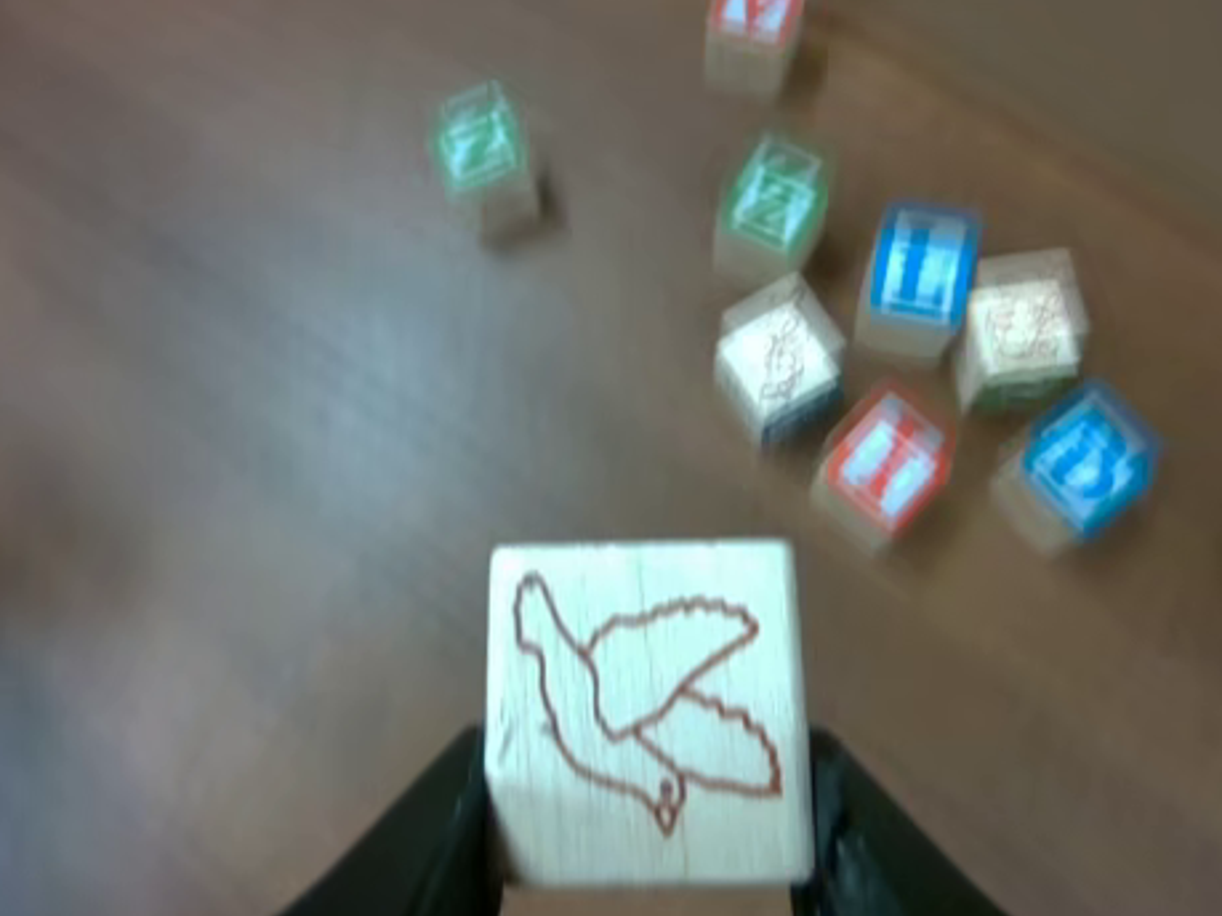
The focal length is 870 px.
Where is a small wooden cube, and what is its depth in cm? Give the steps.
Pixel: (648, 762)
Edges: (484, 716), (804, 711)
Span in pixels = sqrt((804 - 484)**2 + (716 - 711)**2) = 320 px
True span ~ 3.0 cm
Depth = focal length * true span / span in pixels = 870 * 3.0 / 320 = 8.2 cm
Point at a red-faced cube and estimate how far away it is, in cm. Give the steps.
Pixel: (885, 469)
Edges: (839, 431), (923, 504)
Span in pixels = sqrt((923 - 839)**2 + (504 - 431)**2) = 111 px
True span ~ 3.4 cm
Depth = focal length * true span / span in pixels = 870 * 3.4 / 111 = 26.6 cm
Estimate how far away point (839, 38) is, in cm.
34.8
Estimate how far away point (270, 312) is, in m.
0.33
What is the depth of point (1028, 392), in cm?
29.0
